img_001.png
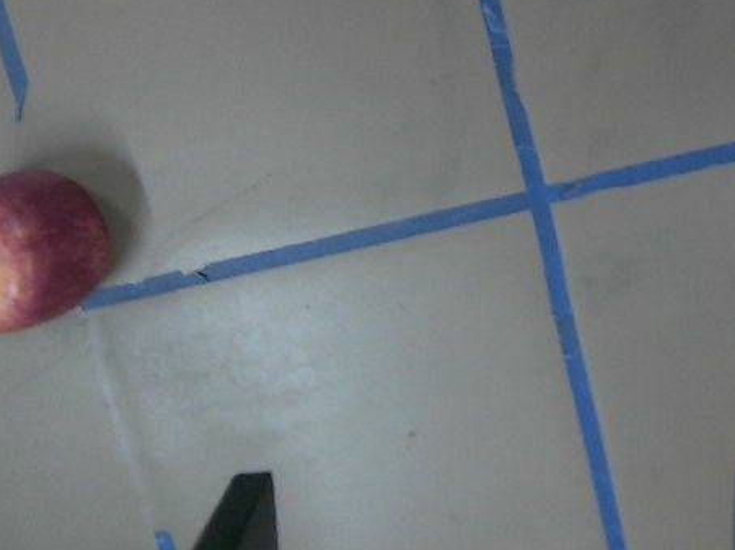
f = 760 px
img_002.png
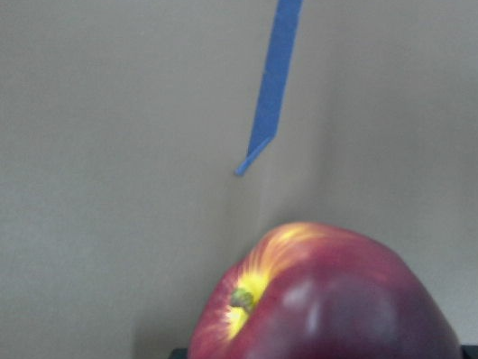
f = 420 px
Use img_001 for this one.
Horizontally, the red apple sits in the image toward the left.
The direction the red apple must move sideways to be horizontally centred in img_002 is left.
